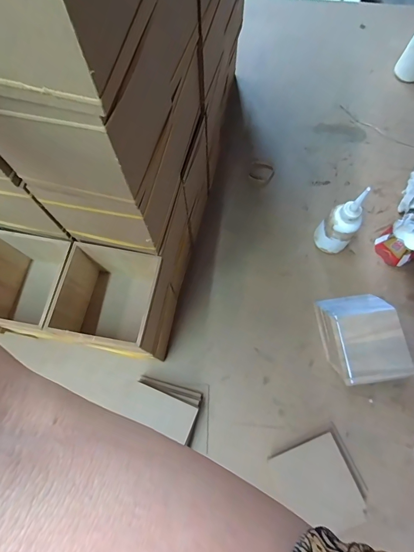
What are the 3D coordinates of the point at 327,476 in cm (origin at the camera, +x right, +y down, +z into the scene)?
(17.7, 29.6, 47.3)

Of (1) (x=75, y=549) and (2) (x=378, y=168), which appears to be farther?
(2) (x=378, y=168)

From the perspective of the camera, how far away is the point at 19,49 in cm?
15.6

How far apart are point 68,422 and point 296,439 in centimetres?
49.3

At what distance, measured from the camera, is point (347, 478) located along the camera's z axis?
470 millimetres

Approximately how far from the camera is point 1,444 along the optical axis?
8.6cm

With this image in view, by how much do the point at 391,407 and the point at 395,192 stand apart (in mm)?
412

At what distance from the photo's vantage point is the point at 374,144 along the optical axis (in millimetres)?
691

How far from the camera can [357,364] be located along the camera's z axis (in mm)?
493

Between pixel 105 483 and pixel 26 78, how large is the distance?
19.6 centimetres

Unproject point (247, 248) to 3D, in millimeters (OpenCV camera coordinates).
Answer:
(78, -53, 621)

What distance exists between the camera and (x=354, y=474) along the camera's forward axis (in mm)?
486

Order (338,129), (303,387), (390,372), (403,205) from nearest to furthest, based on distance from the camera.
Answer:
(390,372) < (303,387) < (403,205) < (338,129)

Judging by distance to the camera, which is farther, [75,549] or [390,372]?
[390,372]

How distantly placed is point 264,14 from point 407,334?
80.5cm

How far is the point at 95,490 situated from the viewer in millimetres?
78

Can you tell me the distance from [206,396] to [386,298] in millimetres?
370

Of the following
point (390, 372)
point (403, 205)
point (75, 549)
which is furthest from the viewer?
point (403, 205)

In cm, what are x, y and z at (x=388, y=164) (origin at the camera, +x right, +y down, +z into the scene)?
(38.5, -23.6, 67.7)

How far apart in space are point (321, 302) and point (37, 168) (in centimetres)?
47.7

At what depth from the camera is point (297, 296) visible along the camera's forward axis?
1.944ft

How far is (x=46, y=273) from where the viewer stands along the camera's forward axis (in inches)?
20.46

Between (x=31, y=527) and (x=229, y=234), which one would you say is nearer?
(x=31, y=527)
